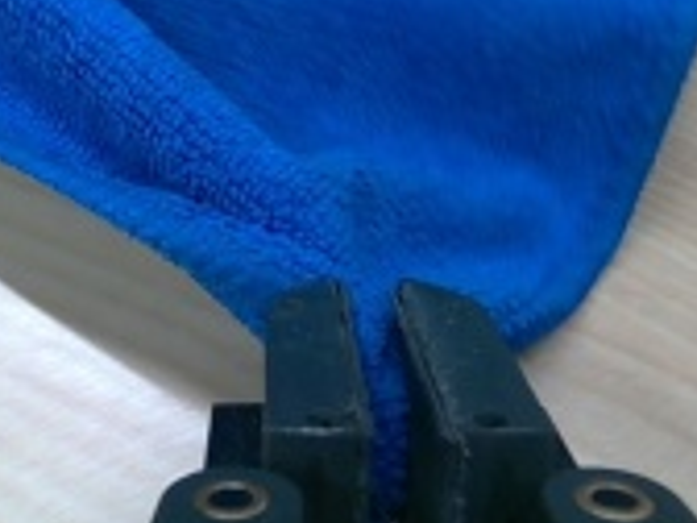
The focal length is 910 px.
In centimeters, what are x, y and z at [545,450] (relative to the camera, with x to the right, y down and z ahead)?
(1.6, 1.6, 7.5)

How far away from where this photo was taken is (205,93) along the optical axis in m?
0.120

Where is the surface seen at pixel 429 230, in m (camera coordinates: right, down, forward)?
(0.011, -0.004, 0.129)

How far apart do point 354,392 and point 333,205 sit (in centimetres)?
3.9

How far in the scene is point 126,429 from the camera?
4.97 inches

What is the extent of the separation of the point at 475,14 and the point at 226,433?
8.8cm

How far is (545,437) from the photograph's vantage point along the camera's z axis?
75 millimetres

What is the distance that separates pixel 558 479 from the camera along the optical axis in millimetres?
72

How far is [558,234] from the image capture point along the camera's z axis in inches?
5.19

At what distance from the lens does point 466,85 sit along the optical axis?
0.146m

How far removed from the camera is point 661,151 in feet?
0.494

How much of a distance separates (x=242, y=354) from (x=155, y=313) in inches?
0.62

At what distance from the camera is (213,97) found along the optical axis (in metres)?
0.121

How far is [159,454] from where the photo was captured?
12.5cm

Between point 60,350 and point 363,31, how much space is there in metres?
0.070

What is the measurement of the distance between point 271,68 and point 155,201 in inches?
1.71

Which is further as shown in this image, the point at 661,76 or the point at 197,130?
the point at 661,76

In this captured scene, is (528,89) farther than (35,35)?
Yes

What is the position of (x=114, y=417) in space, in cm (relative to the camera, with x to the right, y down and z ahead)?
(-3.4, 2.2, 12.7)

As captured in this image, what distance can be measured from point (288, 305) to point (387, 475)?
0.020 meters

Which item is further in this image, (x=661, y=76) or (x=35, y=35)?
(x=661, y=76)
